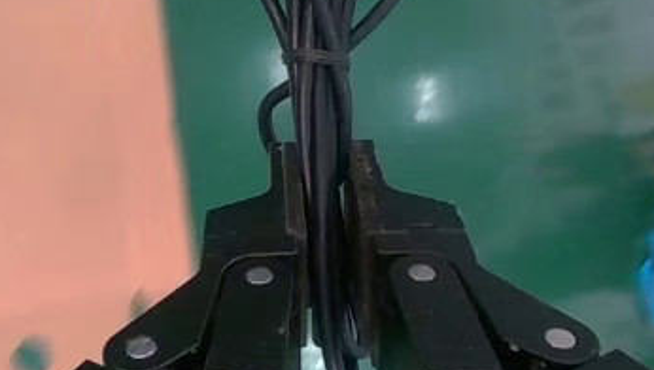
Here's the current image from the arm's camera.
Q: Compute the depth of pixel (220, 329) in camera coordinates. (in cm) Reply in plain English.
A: From where the picture was taken, pixel (220, 329) is about 10.3 centimetres away.
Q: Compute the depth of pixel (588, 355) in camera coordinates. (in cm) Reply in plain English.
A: From where the picture was taken, pixel (588, 355) is about 10.0 centimetres away.
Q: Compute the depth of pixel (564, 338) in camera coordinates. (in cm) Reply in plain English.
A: From where the picture was taken, pixel (564, 338) is about 10.3 centimetres away.
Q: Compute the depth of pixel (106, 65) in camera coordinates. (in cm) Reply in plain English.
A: From where the picture was taken, pixel (106, 65) is about 52.8 centimetres away.
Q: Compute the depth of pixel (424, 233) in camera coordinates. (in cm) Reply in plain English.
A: From where the picture was taken, pixel (424, 233) is about 12.6 centimetres away.
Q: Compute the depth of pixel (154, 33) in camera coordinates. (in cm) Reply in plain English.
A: From where the picture was taken, pixel (154, 33) is about 56.3 centimetres away.
